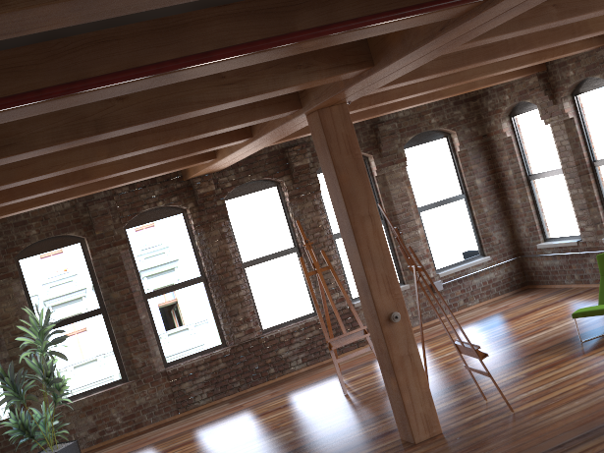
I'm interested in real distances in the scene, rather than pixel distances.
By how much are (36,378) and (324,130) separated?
5152 mm

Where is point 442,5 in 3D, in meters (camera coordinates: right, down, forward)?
(0.63, -0.99, 3.95)

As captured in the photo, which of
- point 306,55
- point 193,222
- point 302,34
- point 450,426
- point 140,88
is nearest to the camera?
point 302,34

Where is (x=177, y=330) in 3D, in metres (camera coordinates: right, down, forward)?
(-1.74, 1.45, 12.06)

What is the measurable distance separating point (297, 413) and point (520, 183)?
5.55 meters

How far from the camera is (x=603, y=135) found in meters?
11.7

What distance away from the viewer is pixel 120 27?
409 cm

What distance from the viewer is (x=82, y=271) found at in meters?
11.7

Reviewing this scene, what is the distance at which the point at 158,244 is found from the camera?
12.1 meters

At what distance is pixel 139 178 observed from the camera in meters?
9.96

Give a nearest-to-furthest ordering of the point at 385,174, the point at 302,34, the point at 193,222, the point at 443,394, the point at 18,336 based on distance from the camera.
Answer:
the point at 302,34 < the point at 443,394 < the point at 18,336 < the point at 193,222 < the point at 385,174

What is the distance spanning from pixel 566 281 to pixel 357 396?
4.55 meters

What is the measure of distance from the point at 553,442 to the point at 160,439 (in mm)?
5571

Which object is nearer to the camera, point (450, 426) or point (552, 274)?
point (450, 426)

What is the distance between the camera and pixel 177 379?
38.9 feet

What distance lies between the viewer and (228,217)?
40.2 ft

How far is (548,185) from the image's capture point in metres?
13.0

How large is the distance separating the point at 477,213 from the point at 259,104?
711 centimetres

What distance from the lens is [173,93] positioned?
5.66 metres

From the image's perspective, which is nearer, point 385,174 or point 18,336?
point 18,336

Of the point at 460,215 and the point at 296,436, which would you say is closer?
the point at 296,436

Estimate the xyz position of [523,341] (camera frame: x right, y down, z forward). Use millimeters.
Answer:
(2646, 1372, 10386)

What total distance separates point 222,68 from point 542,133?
30.5 ft
